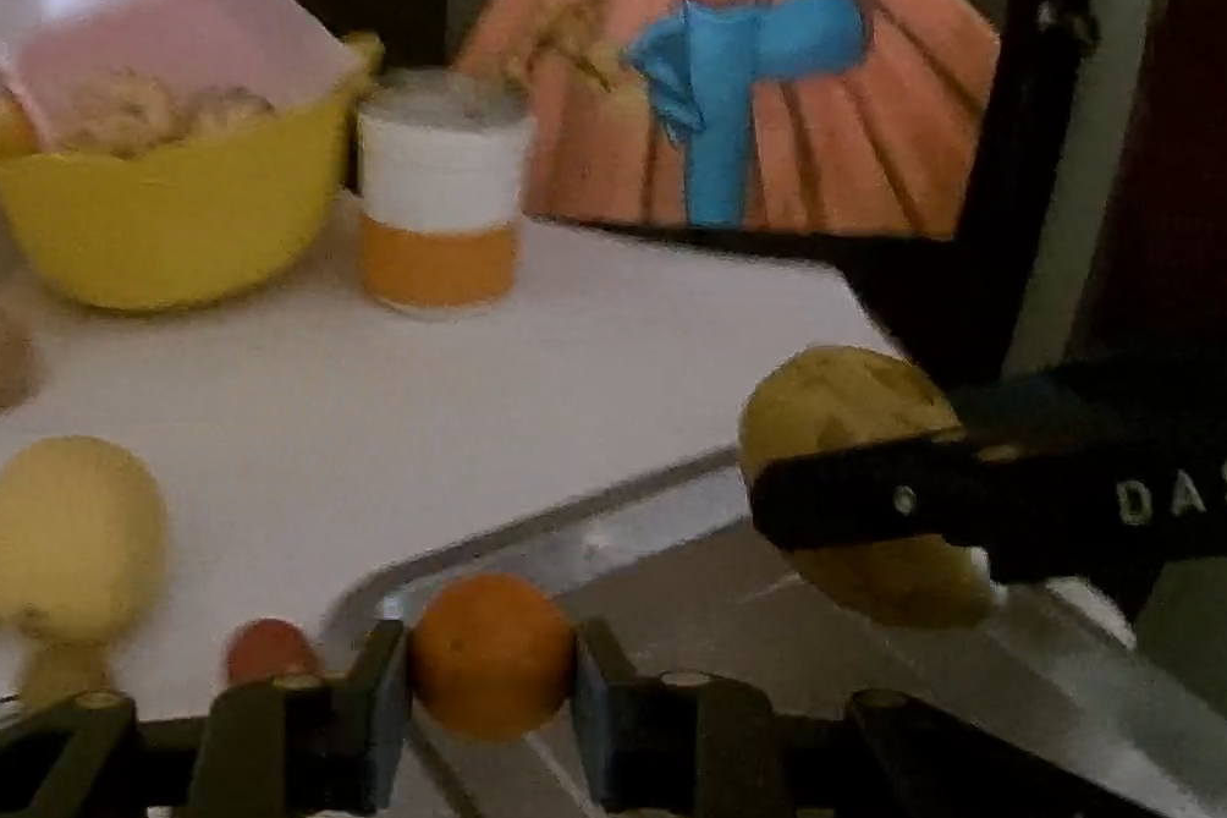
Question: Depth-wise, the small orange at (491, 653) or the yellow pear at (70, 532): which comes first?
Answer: The small orange, by the look of it.

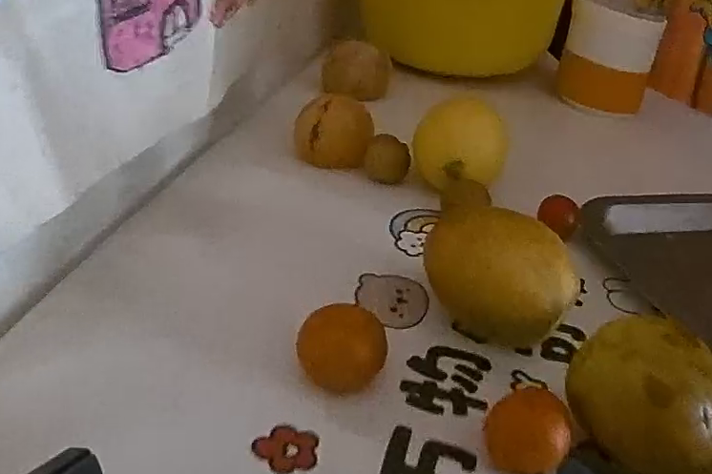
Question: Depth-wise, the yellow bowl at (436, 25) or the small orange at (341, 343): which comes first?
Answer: The small orange, by the look of it.

